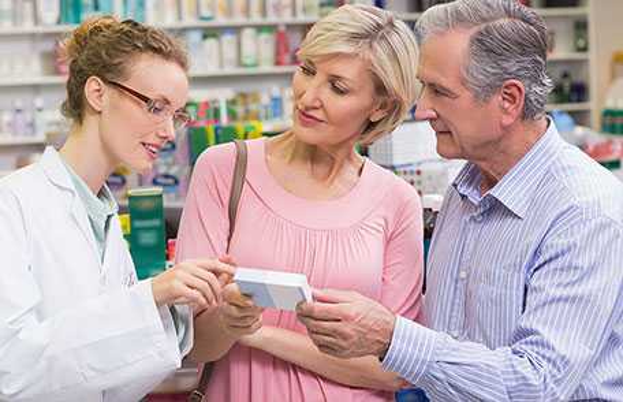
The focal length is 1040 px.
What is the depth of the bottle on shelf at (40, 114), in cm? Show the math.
Opposite edges: (40, 97), (40, 136)
True size ~ 23.8 cm
Size in pixels = 136 - 97 = 39 px
Depth = focal length * true size / size in pixels = 1040 * 23.8 / 39 = 634.7 cm
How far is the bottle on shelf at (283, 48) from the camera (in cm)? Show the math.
Opposite edges: (283, 25), (283, 65)
True size ~ 26.4 cm
Size in pixels = 65 - 25 = 40 px
Depth = focal length * true size / size in pixels = 1040 * 26.4 / 40 = 686.4 cm
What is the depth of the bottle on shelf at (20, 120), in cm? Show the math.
Opposite edges: (20, 100), (21, 136)
True size ~ 22.0 cm
Size in pixels = sqrt((21 - 20)**2 + (136 - 100)**2) = 36 px
Depth = focal length * true size / size in pixels = 1040 * 22.0 / 36 = 635.6 cm
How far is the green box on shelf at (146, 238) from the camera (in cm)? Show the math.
Opposite edges: (142, 188), (149, 277)
True size ~ 25.0 cm
Size in pixels = sqrt((149 - 142)**2 + (277 - 188)**2) = 89 px
Depth = focal length * true size / size in pixels = 1040 * 25.0 / 89 = 292.1 cm
